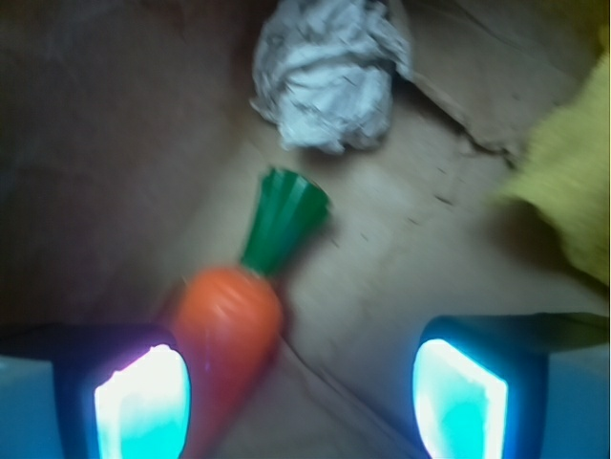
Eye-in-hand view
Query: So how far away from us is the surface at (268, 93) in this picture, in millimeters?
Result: 105 mm
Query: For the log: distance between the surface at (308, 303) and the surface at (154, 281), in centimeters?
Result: 6.0 cm
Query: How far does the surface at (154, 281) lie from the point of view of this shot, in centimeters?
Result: 12.0 cm
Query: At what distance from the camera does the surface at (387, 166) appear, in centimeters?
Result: 12.0 cm
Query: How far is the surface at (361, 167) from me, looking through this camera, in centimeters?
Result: 12.2 cm
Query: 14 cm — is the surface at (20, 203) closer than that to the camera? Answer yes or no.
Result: Yes
